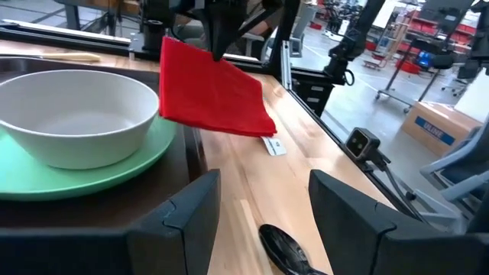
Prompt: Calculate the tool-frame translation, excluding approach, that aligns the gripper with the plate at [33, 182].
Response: 9.5 in left, 3.1 in down

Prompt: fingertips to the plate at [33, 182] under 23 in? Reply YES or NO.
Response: YES

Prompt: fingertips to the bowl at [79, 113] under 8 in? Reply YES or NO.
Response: NO

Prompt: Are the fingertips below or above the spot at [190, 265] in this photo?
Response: above

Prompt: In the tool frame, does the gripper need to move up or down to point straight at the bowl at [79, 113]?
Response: down

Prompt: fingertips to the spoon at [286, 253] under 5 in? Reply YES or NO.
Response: NO

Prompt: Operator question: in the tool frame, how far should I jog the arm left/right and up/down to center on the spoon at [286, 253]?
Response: 1.2 in right, 5.3 in down

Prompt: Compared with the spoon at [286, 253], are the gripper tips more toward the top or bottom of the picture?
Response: top

